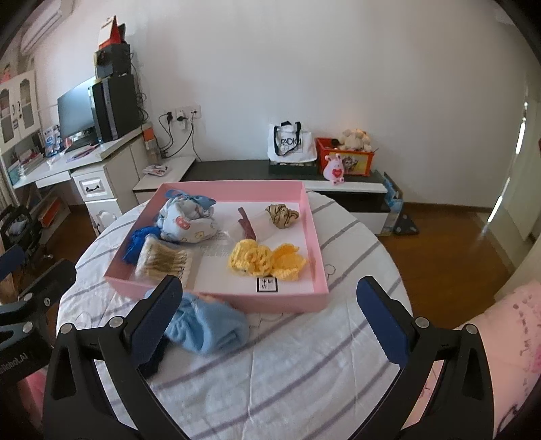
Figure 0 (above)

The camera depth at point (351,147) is one hundred nineteen centimetres.
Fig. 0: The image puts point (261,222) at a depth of thirty-four centimetres.
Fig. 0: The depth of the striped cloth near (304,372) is eighteen centimetres.
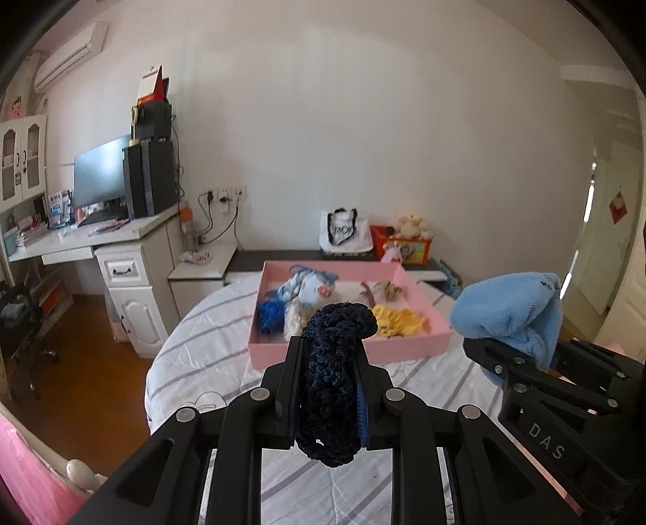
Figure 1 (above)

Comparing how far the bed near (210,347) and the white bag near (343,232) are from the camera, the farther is the white bag.
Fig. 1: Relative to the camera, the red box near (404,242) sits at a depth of one hundred forty-six centimetres.
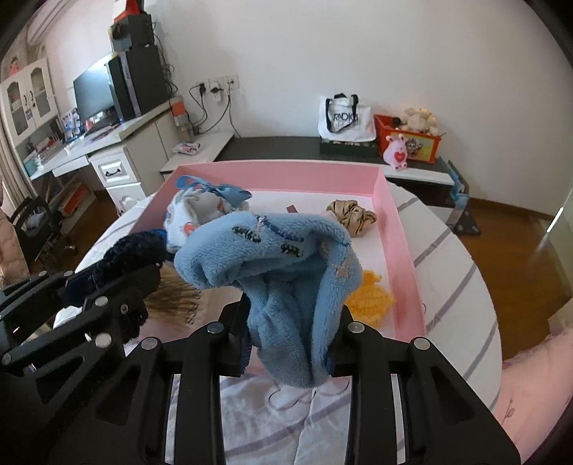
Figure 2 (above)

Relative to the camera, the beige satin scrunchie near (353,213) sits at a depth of twenty-three centimetres.
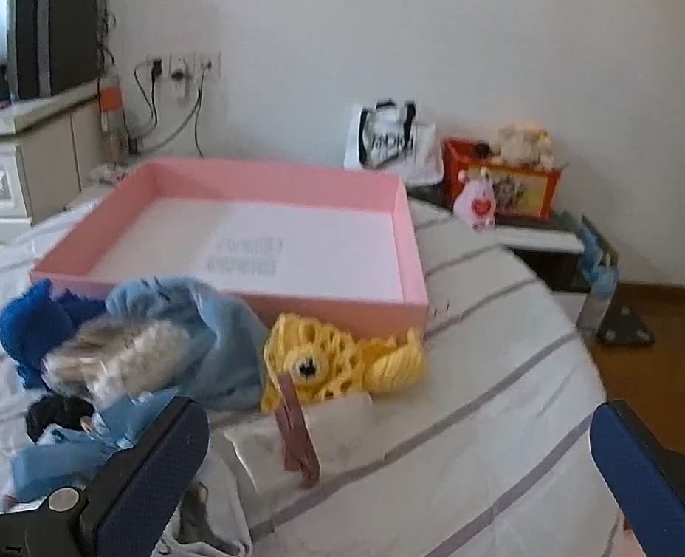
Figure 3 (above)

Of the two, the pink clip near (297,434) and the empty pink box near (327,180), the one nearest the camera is the pink clip.
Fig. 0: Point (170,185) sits forty-one centimetres from the camera.
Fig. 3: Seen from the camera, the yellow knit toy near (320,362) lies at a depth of twenty-four centimetres.
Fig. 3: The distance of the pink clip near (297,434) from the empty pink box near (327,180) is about thirty-three centimetres.
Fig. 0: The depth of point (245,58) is ninety-eight centimetres.
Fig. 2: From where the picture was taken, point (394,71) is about eighty-four centimetres away.
